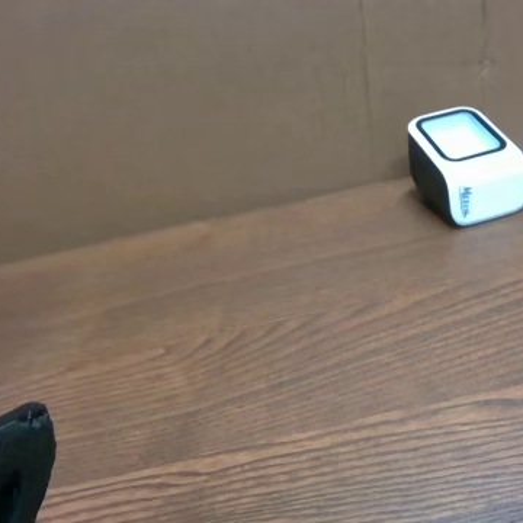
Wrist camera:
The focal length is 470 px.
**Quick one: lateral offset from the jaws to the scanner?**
right by 17.0 cm

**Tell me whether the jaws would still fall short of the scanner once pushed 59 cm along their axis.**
nope

